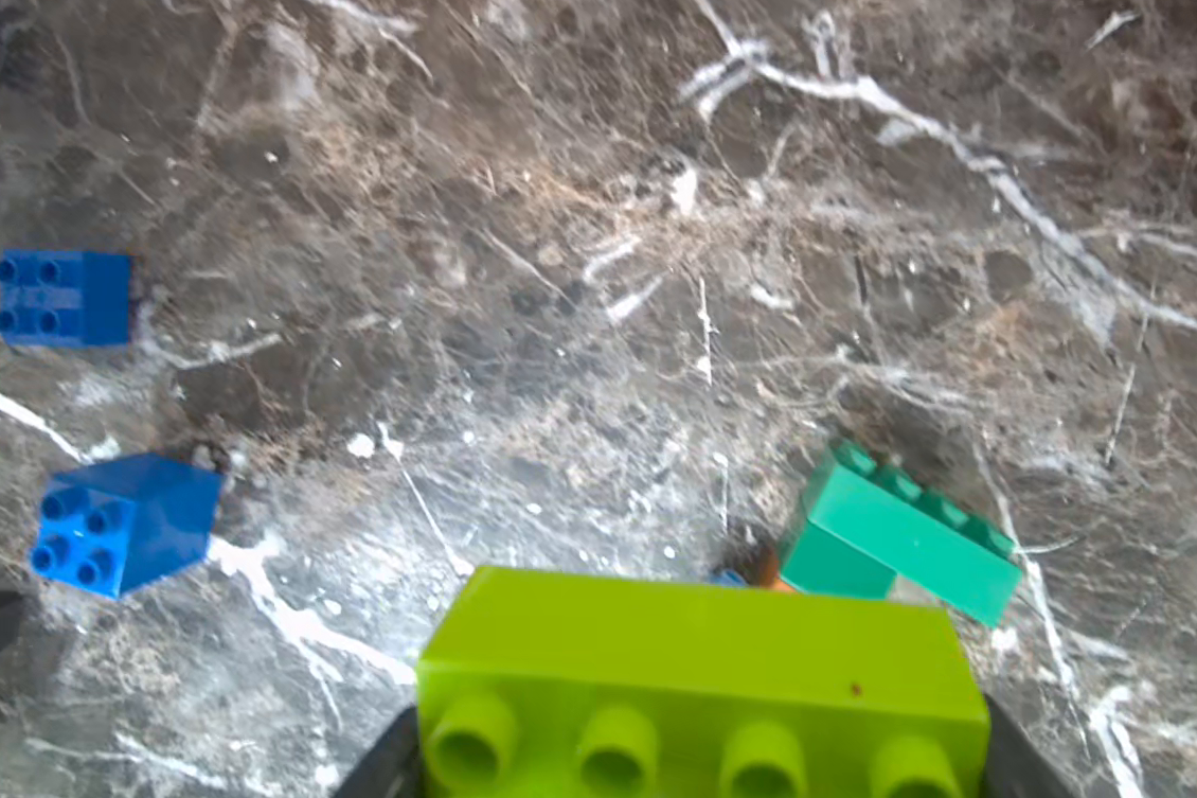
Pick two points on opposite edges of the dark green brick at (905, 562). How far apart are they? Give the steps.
Real span ≈ 6.8 cm
Edge pixels: (801, 503), (1001, 617)
Span in the image = √((1001 − 801)² + (617 − 503)²) = 230 px
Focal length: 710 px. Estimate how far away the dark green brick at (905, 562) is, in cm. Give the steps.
Depth = focal length × real span ÷ span in the image = 710 × 6.8 ÷ 230 = 21.0 cm
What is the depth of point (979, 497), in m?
0.248
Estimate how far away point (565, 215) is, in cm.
25.7
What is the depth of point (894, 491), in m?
0.223
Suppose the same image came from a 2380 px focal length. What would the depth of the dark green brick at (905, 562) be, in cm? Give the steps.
Depth = focal length × real span ÷ span in the image = 2380 × 6.8 ÷ 230 = 70.4 cm
